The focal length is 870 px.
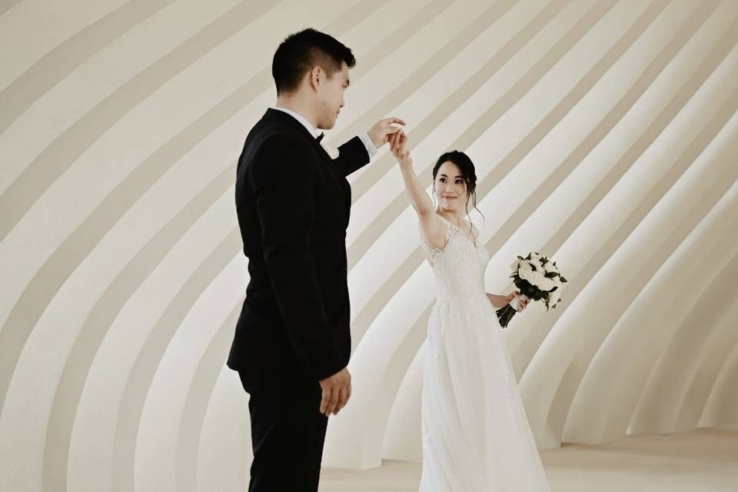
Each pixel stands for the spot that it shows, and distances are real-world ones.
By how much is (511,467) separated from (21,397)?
294 centimetres

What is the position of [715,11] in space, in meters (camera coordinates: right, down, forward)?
(2.77, -1.87, 6.95)

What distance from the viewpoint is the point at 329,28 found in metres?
5.25

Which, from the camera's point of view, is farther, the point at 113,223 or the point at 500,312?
the point at 500,312

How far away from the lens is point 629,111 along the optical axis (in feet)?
25.3

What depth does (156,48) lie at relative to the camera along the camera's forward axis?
4.67m

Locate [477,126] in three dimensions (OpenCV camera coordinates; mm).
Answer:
(837, -920, 6688)

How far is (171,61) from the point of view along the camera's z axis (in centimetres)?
471

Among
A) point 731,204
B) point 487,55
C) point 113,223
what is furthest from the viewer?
point 731,204

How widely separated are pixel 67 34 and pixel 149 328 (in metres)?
2.44

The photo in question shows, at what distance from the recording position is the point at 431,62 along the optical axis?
5.91 metres

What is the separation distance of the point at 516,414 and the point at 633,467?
3717 millimetres

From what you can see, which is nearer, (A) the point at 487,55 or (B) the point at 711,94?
(A) the point at 487,55

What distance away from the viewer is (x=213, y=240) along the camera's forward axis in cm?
603

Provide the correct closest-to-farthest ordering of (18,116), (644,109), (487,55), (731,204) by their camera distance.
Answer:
(18,116) → (487,55) → (644,109) → (731,204)

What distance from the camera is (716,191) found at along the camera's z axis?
8.51 meters

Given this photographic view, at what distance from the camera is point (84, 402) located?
6.16 metres

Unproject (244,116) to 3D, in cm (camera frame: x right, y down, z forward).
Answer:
(-80, -83, 560)

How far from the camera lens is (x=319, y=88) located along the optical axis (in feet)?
8.64

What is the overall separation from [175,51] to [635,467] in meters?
6.09

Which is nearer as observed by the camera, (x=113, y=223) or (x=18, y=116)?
(x=18, y=116)

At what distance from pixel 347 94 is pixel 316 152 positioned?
3.61 metres

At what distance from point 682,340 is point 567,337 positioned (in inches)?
88.1
